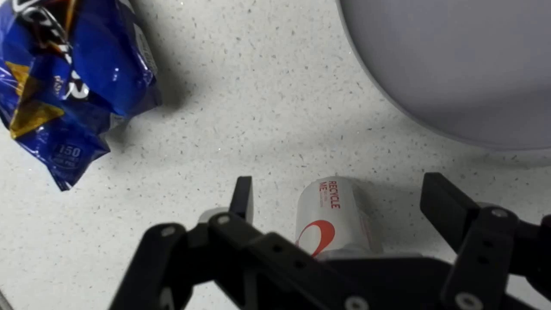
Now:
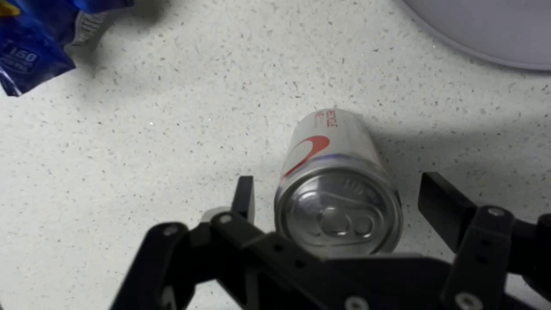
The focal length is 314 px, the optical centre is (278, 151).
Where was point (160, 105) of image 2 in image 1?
[182, 174]
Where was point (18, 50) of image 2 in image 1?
[65, 147]
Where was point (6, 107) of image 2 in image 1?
[45, 179]
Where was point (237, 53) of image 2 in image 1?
[250, 132]
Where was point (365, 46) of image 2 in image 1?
[360, 125]
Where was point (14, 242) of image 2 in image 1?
[50, 289]
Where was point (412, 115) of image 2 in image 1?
[402, 180]
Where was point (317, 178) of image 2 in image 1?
hidden
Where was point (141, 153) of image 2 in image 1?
[165, 213]
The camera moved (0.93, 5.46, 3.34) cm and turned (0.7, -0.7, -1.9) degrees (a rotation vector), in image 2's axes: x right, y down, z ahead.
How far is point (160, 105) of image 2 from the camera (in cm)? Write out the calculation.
In image 1: (182, 174)
Lens distortion: small
With the camera's turn undone = (182, 174) rotated by (-0.7, 0.7, 1.9) degrees = (185, 175)
Disparity in y = 175 - 105 = 70 px
Pixels from centre = 175 - 151 = 24 px
Depth = (focal length * move down - pixels from centre * move ahead) / disparity = (314 * 5.46 - 24 * 3.34) / 70 = (1714.44 - 80.16) / 70 = 1634.28 / 70 = 23.3 cm
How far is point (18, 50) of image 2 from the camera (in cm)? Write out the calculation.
In image 1: (65, 147)
Lens distortion: small
With the camera's turn undone = (65, 147) rotated by (-0.7, 0.7, 1.9) degrees = (71, 144)
Disparity in y = 144 - 50 = 94 px
Pixels from centre = 144 - 151 = -7 px
Depth = (focal length * move down - pixels from centre * move ahead) / disparity = (314 * 5.46 - (-7) * 3.34) / 94 = (1714.44 - (-23.38)) / 94 = 1737.82 / 94 = 18.5 cm
